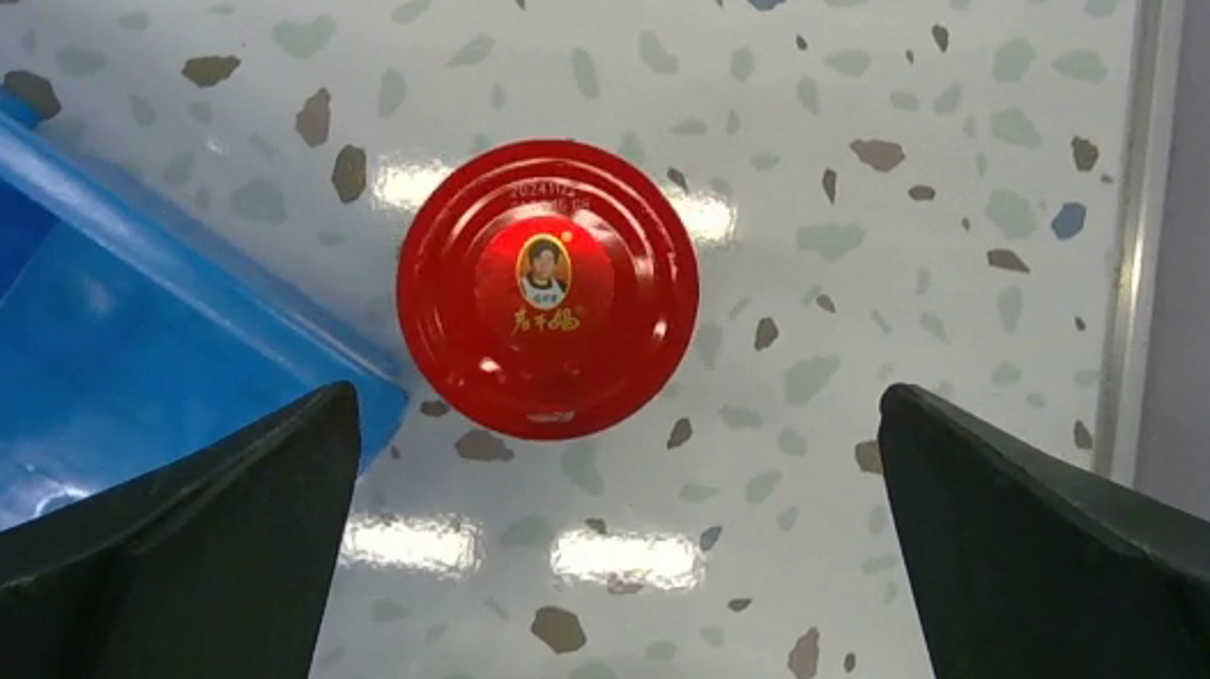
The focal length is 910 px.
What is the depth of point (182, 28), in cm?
31.6
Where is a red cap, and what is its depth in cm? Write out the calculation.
Position in the image: (548, 277)
Edge pixels: (399, 290), (698, 290)
Span in the image = 698 − 399 = 299 px
Real span ≈ 6.4 cm
Distance = focal length × real span / span in the image = 910 × 6.4 / 299 = 19.5 cm
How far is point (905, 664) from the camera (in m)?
0.347
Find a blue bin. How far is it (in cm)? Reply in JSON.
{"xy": [72, 339], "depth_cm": 31.2}
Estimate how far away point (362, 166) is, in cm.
32.3
